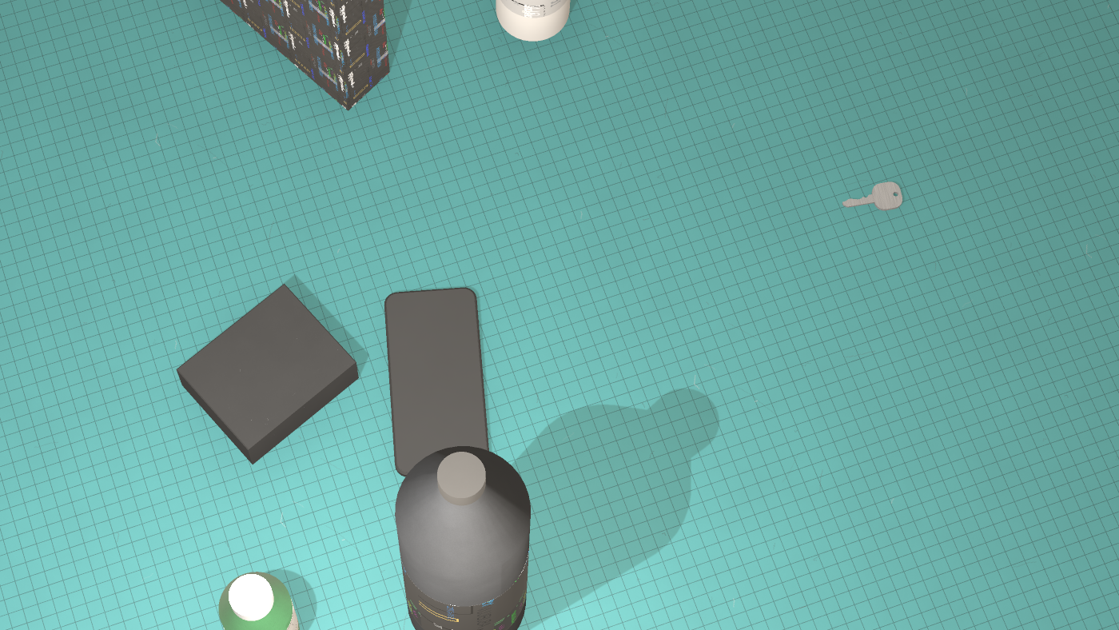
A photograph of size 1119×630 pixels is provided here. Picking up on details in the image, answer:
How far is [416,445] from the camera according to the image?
1779 mm

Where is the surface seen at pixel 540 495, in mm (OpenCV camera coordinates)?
(-14, 135, 1776)

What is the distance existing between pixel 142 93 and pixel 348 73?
0.584 ft

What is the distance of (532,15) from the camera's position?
187.3 cm

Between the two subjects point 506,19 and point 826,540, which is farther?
point 506,19

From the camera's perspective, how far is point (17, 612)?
1734 mm

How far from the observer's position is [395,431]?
1.78 m

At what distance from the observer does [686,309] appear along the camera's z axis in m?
1.83

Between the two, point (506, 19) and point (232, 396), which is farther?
point (506, 19)

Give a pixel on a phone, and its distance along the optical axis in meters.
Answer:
[434,373], 1.800 meters

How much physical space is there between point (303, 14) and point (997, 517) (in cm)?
64.7

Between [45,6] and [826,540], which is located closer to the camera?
[826,540]

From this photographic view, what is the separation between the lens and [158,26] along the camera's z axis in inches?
75.17

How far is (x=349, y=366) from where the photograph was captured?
1.77 m

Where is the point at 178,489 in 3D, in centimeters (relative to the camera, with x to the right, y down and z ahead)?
(-28.5, 13.1, 177.0)

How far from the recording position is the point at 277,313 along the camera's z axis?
178.2 cm

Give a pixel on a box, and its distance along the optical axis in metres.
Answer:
(268, 373), 1.765 metres

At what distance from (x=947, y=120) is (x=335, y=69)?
491 millimetres

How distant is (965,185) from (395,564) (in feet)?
1.78
